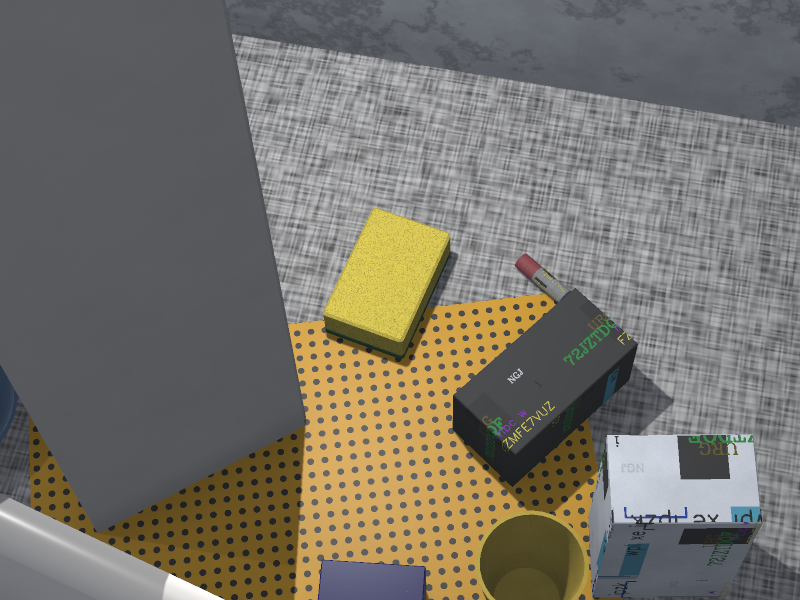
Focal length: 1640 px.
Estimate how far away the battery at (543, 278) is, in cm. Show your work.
Actual span ≈ 4.9 cm
Opposite edges: (519, 258), (564, 296)
Apparent span = sqrt((564 - 519)^2 + (296 - 258)^2) = 59 px
Depth = focal length * actual span / apparent span = 1640 * 4.9 / 59 = 136.2 cm
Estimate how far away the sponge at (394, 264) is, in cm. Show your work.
Actual span ≈ 11.0 cm
Opposite edges: (359, 343), (414, 221)
Apparent span = sqrt((414 - 359)^2 + (343 - 221)^2) = 134 px
Depth = focal length * actual span / apparent span = 1640 * 11.0 / 134 = 134.6 cm
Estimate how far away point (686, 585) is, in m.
1.20
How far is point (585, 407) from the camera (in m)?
1.26
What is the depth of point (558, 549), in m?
1.19
